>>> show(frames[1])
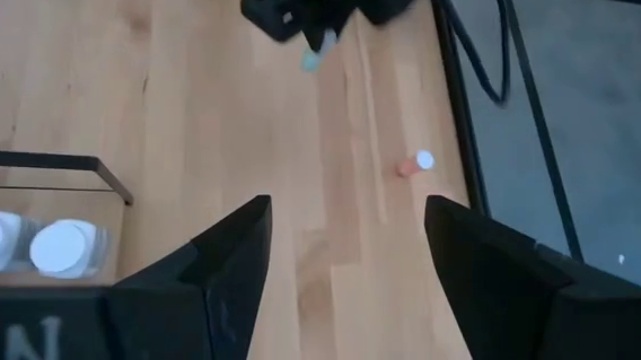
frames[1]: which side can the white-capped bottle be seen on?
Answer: Left.
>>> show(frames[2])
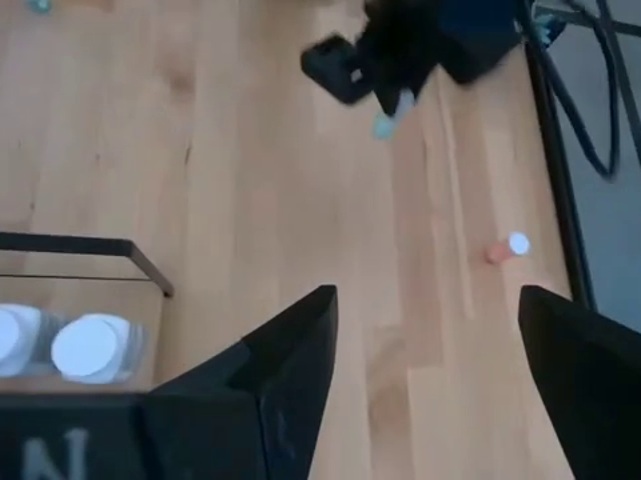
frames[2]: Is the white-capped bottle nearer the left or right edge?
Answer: Left.
